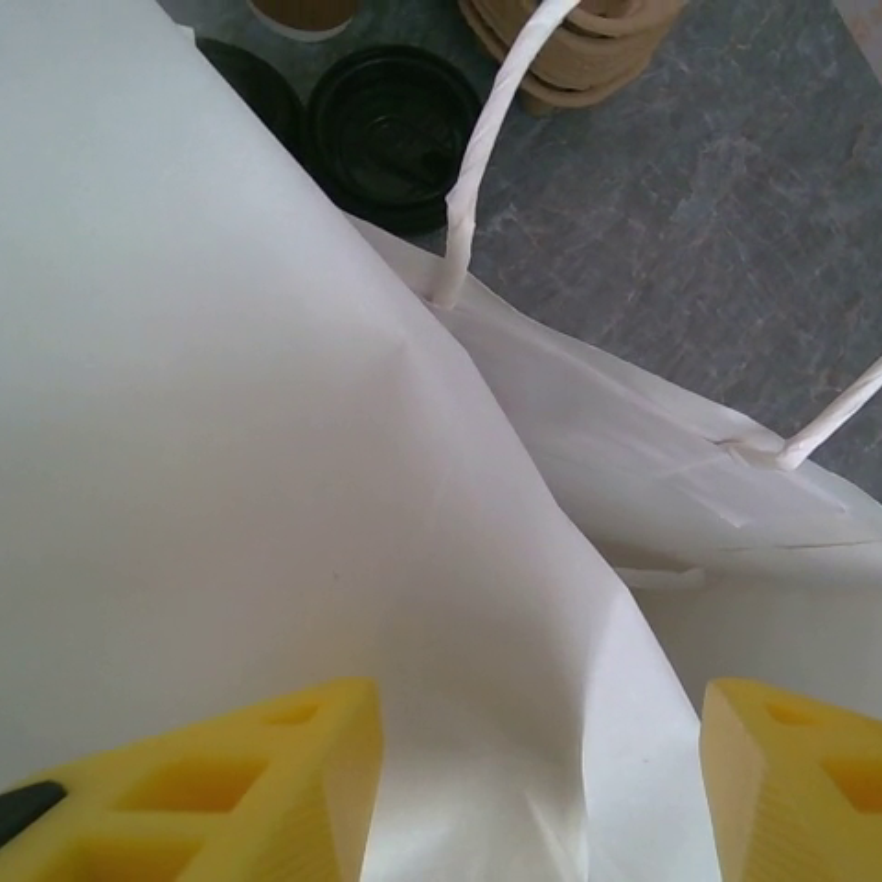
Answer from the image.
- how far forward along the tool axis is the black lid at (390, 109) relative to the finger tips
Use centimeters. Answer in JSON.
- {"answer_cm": 34.5}
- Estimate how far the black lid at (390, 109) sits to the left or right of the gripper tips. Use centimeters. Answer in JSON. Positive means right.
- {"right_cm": -8.0}
